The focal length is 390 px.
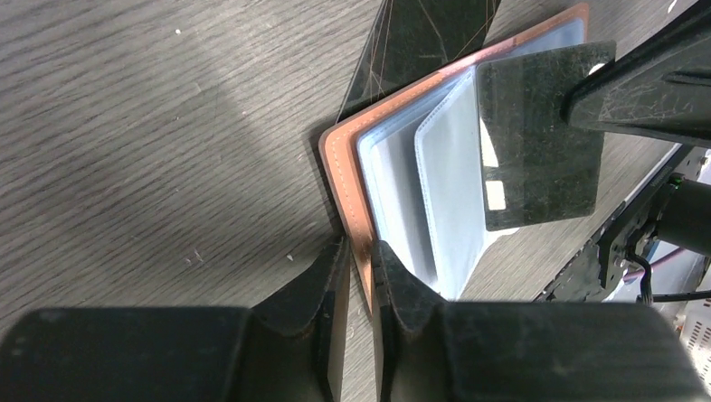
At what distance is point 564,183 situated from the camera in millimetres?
181

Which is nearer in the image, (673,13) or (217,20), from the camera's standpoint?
(217,20)

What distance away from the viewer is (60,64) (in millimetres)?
85

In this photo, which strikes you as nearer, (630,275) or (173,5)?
(173,5)

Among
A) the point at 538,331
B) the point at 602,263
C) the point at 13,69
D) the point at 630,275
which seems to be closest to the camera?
the point at 538,331

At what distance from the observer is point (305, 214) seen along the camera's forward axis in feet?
0.451

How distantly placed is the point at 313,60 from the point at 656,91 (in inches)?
5.19

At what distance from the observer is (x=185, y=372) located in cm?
3.1

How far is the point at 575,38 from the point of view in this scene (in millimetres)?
187

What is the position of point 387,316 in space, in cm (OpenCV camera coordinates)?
(0.6, 2.3, 7.7)

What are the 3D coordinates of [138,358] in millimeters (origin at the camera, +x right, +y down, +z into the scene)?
(-18, 13, 32)

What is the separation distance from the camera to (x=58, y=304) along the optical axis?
10.1cm

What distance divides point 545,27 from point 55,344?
0.661 ft

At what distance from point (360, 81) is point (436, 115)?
0.032 metres

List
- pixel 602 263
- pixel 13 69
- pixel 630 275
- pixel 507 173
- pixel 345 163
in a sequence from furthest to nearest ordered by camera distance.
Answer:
pixel 630 275
pixel 602 263
pixel 507 173
pixel 345 163
pixel 13 69

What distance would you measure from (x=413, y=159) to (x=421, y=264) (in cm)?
5.1

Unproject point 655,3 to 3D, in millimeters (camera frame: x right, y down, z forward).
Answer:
(191, -126, 241)

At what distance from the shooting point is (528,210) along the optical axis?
18.8 centimetres

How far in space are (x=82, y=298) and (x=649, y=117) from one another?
0.206m

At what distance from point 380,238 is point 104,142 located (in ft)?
0.308

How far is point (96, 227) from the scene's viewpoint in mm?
100

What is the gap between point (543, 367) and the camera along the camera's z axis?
31 millimetres
